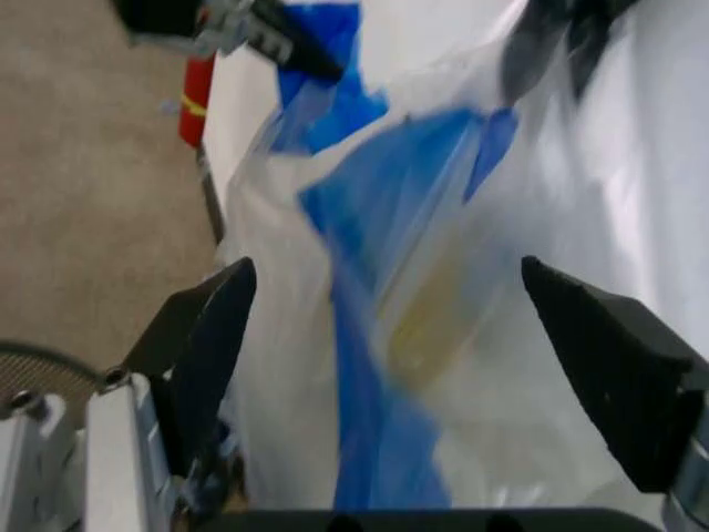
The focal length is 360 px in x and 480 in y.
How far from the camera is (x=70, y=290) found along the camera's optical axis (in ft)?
1.984

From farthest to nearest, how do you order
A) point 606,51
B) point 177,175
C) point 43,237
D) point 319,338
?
point 177,175 > point 43,237 > point 319,338 > point 606,51

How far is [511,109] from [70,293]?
2.282 feet

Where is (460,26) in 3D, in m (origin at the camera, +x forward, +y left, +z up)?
(0.314, -0.095, 0.159)

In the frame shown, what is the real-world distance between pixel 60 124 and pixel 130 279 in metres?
0.401

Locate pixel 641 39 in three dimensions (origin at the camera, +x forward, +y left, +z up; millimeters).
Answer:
(204, -166, 98)

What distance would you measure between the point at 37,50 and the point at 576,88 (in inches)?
49.95

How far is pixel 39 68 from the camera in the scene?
0.911 m

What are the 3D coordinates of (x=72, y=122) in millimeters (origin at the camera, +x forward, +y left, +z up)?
(845, 663, 259)

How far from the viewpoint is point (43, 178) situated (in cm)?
71.3

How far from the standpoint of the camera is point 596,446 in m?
0.214

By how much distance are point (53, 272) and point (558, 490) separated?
29.72 inches

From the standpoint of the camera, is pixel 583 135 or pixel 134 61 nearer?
pixel 583 135

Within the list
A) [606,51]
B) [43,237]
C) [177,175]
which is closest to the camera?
[606,51]

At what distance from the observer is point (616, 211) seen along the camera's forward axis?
209 millimetres

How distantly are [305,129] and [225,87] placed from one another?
678 mm

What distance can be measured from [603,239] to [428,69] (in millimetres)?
199

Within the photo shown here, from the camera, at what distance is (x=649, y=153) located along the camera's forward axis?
0.204 meters

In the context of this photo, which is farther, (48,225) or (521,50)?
(48,225)

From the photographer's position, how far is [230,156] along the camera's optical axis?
772 mm

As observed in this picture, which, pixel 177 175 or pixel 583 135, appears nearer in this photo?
pixel 583 135

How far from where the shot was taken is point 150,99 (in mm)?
1046

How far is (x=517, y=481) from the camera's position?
9.56 inches
